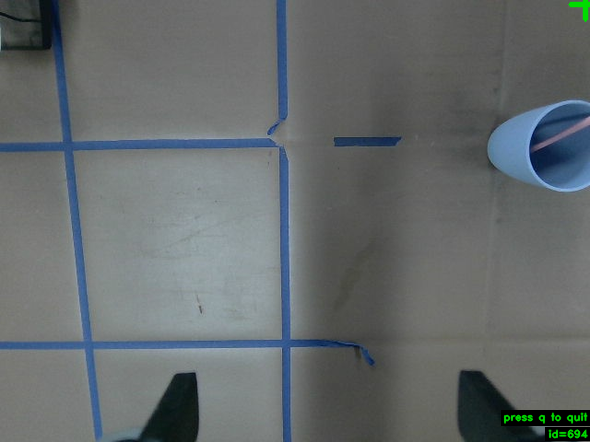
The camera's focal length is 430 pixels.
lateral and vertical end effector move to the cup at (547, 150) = 25.2 cm to the right; 10.3 cm up
